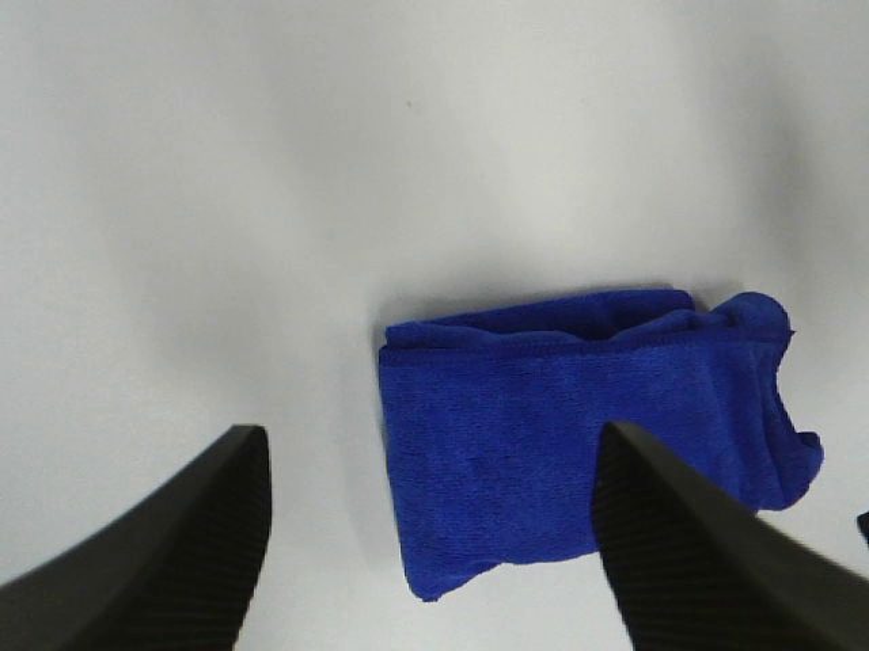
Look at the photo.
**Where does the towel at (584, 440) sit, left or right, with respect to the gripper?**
right

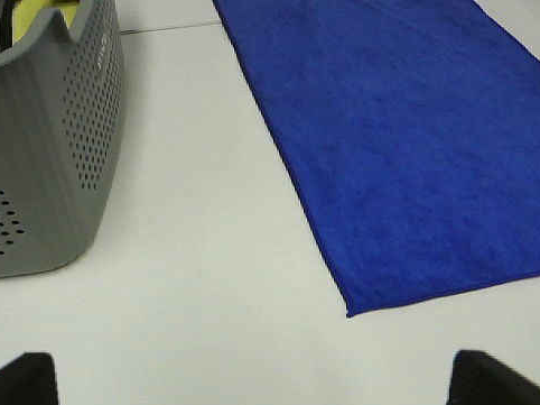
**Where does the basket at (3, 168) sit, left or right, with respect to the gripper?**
left

